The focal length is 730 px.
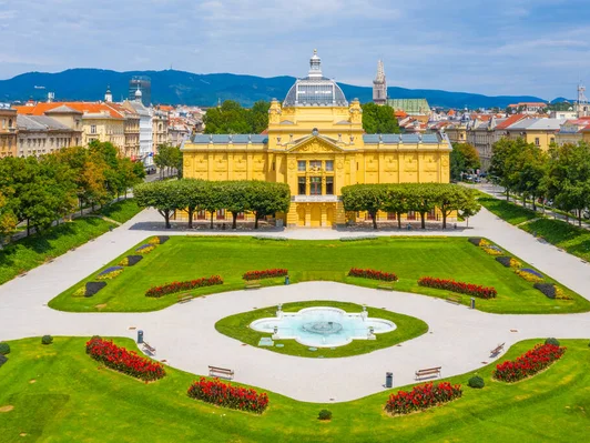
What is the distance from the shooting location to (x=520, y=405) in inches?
1531

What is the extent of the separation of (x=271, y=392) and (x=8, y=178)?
48849 millimetres

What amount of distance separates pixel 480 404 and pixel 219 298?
98.8ft

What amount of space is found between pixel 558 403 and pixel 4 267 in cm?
5416

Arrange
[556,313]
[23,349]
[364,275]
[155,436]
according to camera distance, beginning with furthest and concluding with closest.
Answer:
[364,275] → [556,313] → [23,349] → [155,436]

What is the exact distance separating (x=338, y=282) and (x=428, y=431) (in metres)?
34.6

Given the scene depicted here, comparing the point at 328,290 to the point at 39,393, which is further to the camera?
the point at 328,290

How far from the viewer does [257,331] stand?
175ft

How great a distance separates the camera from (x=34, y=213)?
7950cm

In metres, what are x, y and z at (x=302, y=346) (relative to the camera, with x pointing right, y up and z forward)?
(0.49, -8.45, 49.44)

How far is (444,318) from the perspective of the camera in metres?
56.6

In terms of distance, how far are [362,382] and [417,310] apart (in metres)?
17.8

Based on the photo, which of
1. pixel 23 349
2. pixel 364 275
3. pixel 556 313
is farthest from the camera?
pixel 364 275

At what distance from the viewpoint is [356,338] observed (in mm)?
51409

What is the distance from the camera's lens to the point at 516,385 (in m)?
41.5

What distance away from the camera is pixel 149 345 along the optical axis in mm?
48558

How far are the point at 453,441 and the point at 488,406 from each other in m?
4.46

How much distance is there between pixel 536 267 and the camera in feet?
251

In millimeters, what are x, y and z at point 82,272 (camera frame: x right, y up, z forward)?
(-21453, -5158, 74396)

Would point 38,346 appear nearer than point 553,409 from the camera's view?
No

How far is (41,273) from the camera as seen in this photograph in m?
74.0

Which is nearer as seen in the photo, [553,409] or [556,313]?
[553,409]

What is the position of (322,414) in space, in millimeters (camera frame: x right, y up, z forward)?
(1375, -9759, 37045)
